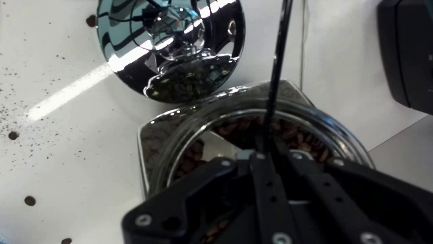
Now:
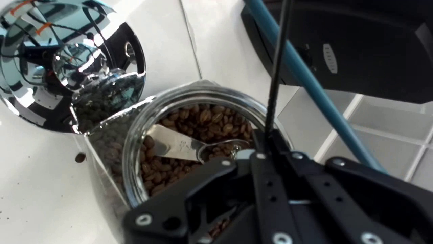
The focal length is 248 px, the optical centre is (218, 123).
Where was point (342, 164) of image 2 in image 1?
on the gripper
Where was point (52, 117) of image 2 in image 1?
[141, 79]
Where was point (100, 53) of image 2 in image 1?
[201, 23]
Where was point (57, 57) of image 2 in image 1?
[158, 18]
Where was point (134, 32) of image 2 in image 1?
[242, 9]
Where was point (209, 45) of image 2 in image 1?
[324, 37]
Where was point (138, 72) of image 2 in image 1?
[233, 54]
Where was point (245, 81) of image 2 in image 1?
[355, 90]
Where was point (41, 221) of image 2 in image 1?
[110, 171]
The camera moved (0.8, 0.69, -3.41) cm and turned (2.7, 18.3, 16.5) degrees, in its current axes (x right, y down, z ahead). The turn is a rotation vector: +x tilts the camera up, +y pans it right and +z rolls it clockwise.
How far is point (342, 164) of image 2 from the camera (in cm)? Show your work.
Match in image 1: it moves with the camera, so can't triangulate
Estimated depth ≈ 11.9 cm
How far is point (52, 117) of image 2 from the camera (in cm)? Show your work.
Match in image 1: (141, 79)
Lens distortion: small
With the camera's turn undone = (141, 79) rotated by (-2.7, -18.3, -16.5) degrees = (33, 125)
Parallax in x = 33 - 52 = -19 px
Pixels from centre = 33 - 218 = -185 px
Depth = (focal length × move right - pixels from centre × move ahead) / parallax = (248 × 0.8 - (-185) × (-3.41)) / (-19) = (198.4 - 630.85) / (-19) = -432.45 / (-19) = 22.8 cm
